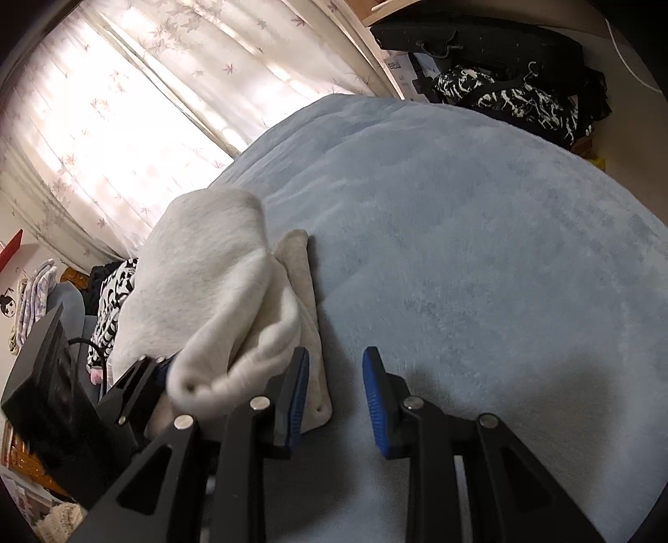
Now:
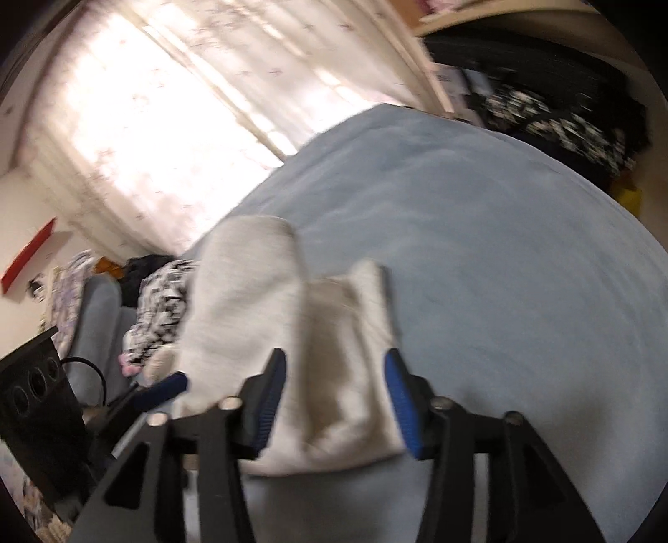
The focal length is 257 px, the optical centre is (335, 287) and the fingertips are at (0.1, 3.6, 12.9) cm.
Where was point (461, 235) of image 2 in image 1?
[390, 193]
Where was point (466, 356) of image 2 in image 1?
[392, 311]
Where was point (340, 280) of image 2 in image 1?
[273, 253]
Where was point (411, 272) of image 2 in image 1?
[337, 236]
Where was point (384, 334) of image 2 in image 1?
[305, 298]
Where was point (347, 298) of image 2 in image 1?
[283, 267]
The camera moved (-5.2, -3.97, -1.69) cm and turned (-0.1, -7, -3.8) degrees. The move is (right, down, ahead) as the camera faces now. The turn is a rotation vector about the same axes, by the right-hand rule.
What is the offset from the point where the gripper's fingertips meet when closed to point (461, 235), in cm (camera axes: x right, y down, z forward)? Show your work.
Same point in image 1: (390, 193)
Lens distortion: large, but it mostly cancels out here
Corrected for the turn = (390, 193) rotated by (0.1, 7, 3.8) degrees = (430, 194)
Parallax in y = 194 - 235 = -41 px
Pixels from centre = 194 - 287 = -93 px
Depth = (focal length · move down - pixels from centre · move ahead) / parallax = (257 · (-3.97) - (-93) · (-1.69)) / (-41) = (-1020.29 - 157.17) / (-41) = -1177.46 / (-41) = 28.7 cm
Right of the camera ≈ 15.7 cm
Down from the camera ≈ -6.4 cm
Offset = (right, down, depth) - fingertips = (15.7, -6.4, 28.7) - (0.1, 3.6, 12.9) = (15.6, -10.0, 15.8) cm
Is that point where the fingertips would close? no
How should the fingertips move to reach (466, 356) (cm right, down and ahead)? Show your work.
Same point in image 1: (392, 311)
Lens distortion: too large to triangulate
Depth ≈ 20.6 cm
Right of the camera ≈ 11.9 cm
Down from the camera ≈ 6.3 cm
Offset = (right, down, depth) - fingertips = (11.9, 6.3, 20.6) - (0.1, 3.6, 12.9) = (11.8, 2.7, 7.7) cm
Is that point where the fingertips would close? no
